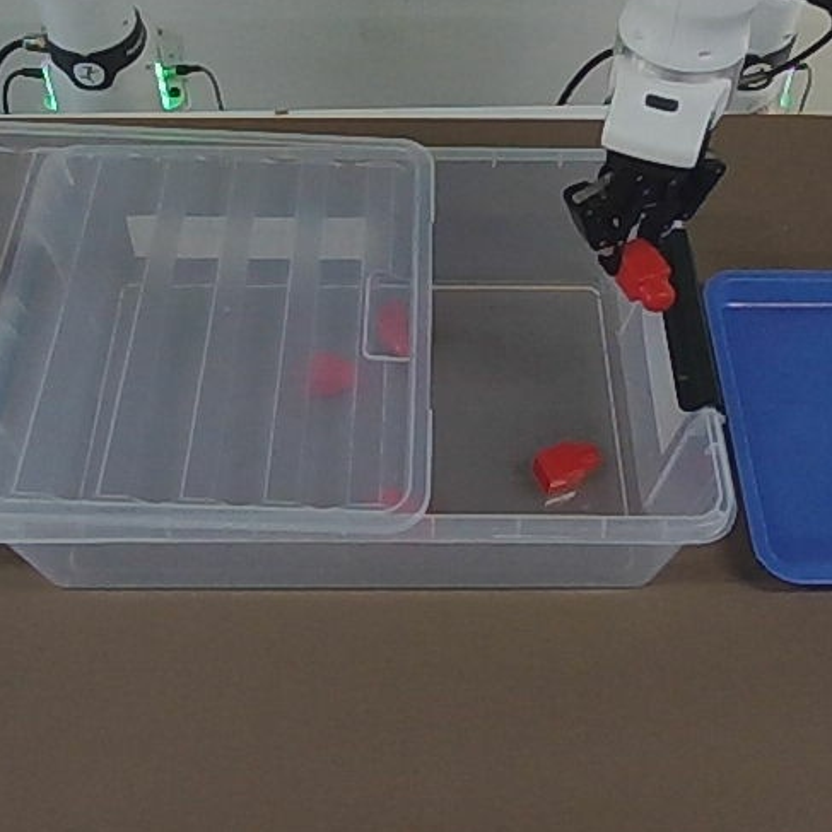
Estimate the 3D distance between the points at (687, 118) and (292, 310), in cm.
35.6
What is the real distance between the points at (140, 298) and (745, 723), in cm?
60.4
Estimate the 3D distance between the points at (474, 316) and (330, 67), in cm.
105.0
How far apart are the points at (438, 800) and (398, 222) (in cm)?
47.4
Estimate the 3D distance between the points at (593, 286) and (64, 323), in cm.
53.7
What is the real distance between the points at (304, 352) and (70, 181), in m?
0.30
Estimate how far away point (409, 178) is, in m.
0.95
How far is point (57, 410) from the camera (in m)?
0.80
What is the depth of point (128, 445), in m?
0.79
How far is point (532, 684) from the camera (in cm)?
86.6
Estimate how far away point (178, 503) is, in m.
0.76
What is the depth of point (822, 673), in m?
0.88
